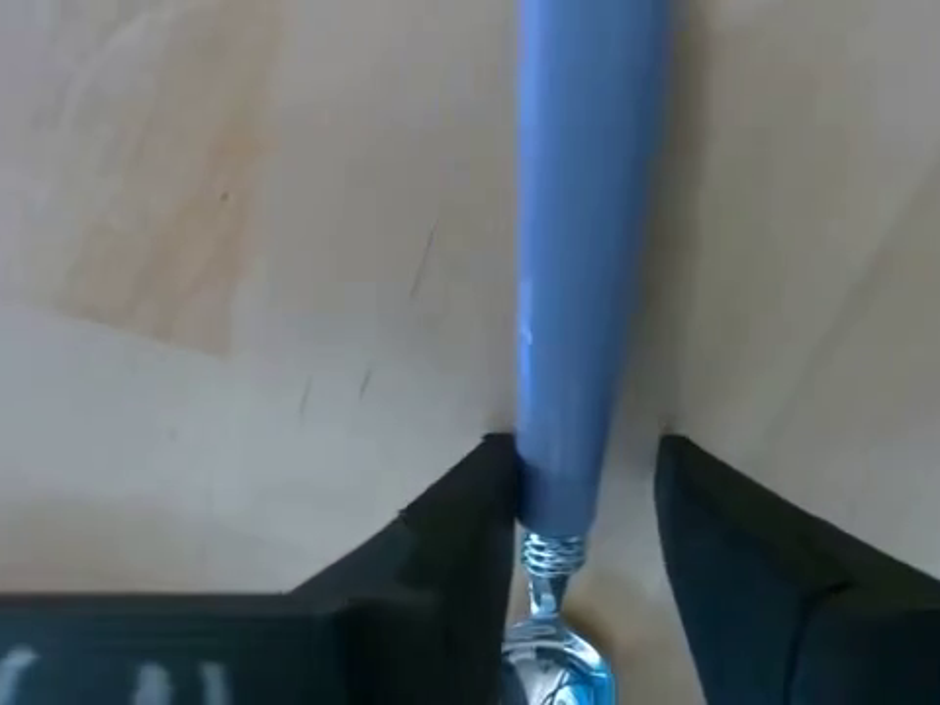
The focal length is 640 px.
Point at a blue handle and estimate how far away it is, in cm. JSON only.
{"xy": [592, 40], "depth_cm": 7.1}
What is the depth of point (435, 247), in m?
0.10
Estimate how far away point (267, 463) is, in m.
0.12
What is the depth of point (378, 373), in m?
0.11
